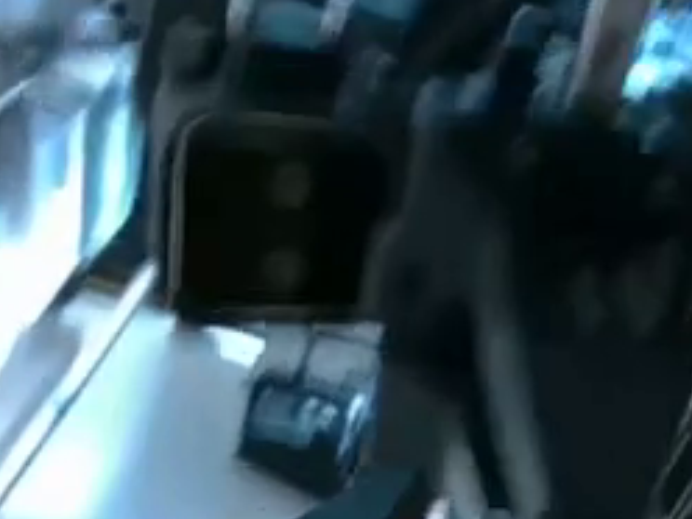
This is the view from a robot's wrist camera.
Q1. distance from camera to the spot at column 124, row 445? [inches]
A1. 184.9

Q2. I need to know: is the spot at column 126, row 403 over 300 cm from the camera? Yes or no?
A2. yes

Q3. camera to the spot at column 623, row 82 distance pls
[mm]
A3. 161

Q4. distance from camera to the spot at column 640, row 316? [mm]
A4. 139

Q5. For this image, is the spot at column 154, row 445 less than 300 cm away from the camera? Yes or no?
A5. no

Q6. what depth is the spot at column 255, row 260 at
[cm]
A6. 20.0

